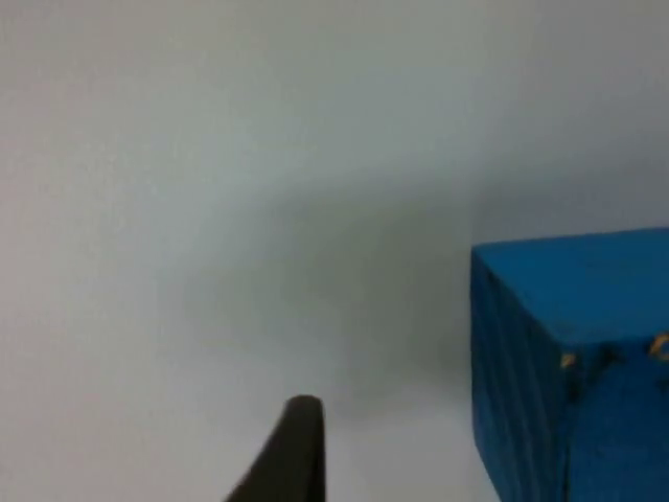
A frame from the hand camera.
Check which of the blue block seen at (570, 357) and point (106, 138) is farther from the camera. Answer in JSON.
Answer:
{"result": "point (106, 138)"}
How far is point (344, 122) from point (632, 146)? Use centimetres. Answer in JSON.
Answer:
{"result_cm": 6.0}
What distance is point (344, 122) from the camera at? Use centimetres. Answer in JSON.
Answer:
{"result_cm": 12.6}
What's the length of the vector from point (493, 155) to the blue block seen at (570, 357)? Use centimetres. Answer in JSON.
Answer:
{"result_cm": 5.4}
How far away from the viewer does point (589, 82) sit? Use centimetres. Answer in JSON.
Answer:
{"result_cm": 12.8}
Find the depth of point (632, 146). Use centimetres. Answer in JSON.
Answer:
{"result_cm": 13.3}
What depth does the camera see point (212, 84) at? Use centimetres. Answer in JSON.
Answer:
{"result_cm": 12.1}
